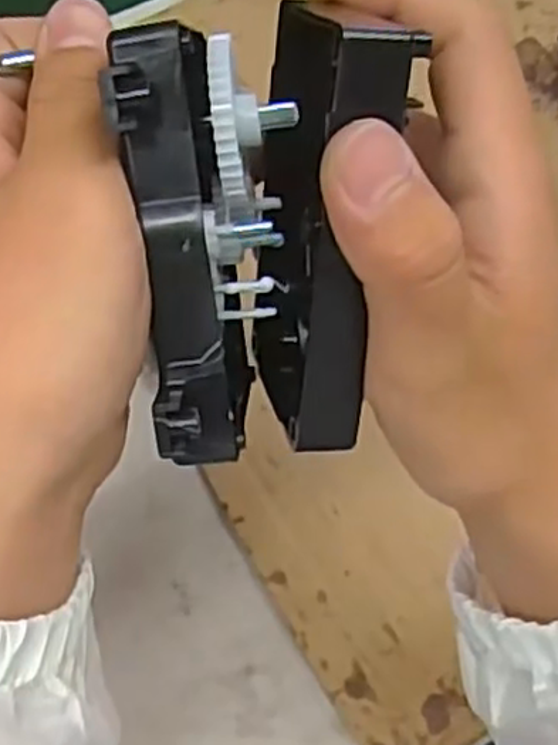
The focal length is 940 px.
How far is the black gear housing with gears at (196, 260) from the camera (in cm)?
21.6
